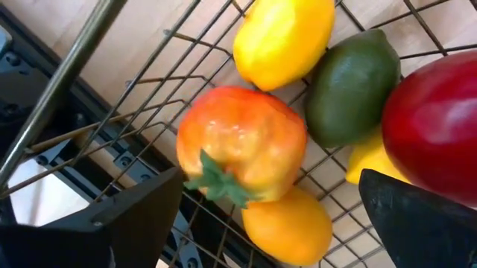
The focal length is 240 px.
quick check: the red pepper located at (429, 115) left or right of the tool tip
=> Right.
